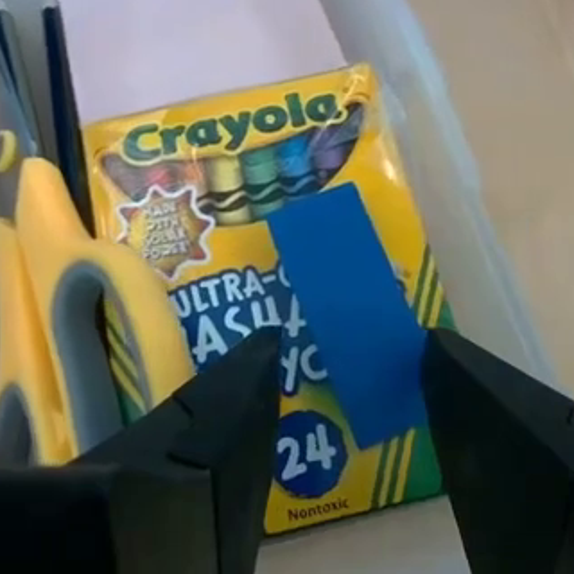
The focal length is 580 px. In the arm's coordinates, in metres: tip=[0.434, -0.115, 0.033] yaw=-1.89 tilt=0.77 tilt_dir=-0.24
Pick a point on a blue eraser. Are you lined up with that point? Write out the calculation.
Blue eraser: pixel (347, 316)
Where the gripper would land if lowered vertically: (354, 358)
Gap right in the image: about -0.001 m
Gap up in the image: about 0.005 m
Image right, in the arm's axes = (cos(yaw), sin(yaw)) = (cos(-1.89), sin(-1.89)) = (-0.314, -0.949)
Image up, in the arm's axes = (-sin(yaw), cos(yaw)) = (0.949, -0.314)
Move = gap right * image right + gap up * image up = -0.001 * (-0.314, -0.949) + 0.005 * (0.949, -0.314) = (0.005, -0.001) m
Goal = tip + move = (0.434, -0.115) + (0.005, -0.001) = (0.439, -0.116) m
Distance to move = sqrt(0.005^2 + (-0.001)^2) = 0.005 m
Lined up (within 0.02 m)? 0.005 < 0.02, so yes
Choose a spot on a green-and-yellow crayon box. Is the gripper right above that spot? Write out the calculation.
Green-and-yellow crayon box: pixel (207, 162)
Where the gripper would land if lowered vertically: (354, 358)
Gap right in the image: about -0.028 m
Gap up in the image: about 0.038 m
Image right, in the arm's axes = (cos(yaw), sin(yaw)) = (cos(-1.89), sin(-1.89)) = (-0.314, -0.949)
Image up, in the arm's axes = (-sin(yaw), cos(yaw)) = (0.949, -0.314)
Move = gap right * image right + gap up * image up = -0.028 * (-0.314, -0.949) + 0.038 * (0.949, -0.314) = (0.045, 0.015) m
Goal = tip + move = (0.434, -0.115) + (0.045, 0.015) = (0.479, -0.100) m
Distance to move = sqrt(0.045^2 + 0.015^2) = 0.047 m
Lined up (within 0.02 m)? 0.047 >= 0.02, so no
